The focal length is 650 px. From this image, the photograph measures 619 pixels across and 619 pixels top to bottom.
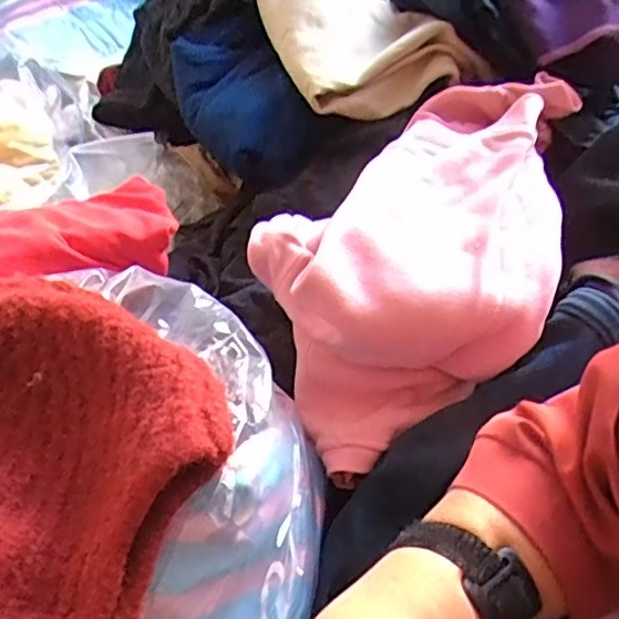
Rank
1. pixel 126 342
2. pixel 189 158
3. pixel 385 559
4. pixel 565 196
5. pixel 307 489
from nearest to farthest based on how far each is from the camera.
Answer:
pixel 385 559, pixel 126 342, pixel 307 489, pixel 565 196, pixel 189 158

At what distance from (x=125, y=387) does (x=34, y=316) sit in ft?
0.248

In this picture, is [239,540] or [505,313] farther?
[505,313]

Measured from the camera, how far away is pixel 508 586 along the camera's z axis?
0.964 feet

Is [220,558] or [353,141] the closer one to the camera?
[220,558]

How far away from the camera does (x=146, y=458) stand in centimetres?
34.7

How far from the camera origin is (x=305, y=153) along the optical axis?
0.661 m

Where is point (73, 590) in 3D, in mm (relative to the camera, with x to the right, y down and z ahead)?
(-129, 154, 356)

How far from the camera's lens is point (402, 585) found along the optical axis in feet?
0.946

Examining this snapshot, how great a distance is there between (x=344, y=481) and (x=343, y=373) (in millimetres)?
90

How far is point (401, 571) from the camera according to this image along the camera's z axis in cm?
29.8

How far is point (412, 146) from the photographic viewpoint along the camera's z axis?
1.928 feet

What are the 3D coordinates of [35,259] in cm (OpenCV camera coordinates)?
(-21.5, -3.9, 51.1)

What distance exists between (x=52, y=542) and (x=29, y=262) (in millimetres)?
229

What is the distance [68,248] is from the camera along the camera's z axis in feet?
1.724

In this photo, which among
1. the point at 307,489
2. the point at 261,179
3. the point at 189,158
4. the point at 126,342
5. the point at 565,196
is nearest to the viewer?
the point at 126,342

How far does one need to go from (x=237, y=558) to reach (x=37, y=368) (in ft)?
0.576

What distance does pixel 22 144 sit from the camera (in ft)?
2.168

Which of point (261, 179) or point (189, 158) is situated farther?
point (189, 158)

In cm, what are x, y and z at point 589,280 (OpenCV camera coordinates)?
(22.6, -2.3, 52.8)

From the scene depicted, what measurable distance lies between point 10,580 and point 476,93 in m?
0.527

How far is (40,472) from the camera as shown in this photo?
39.3 centimetres

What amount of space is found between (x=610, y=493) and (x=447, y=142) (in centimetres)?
37.5
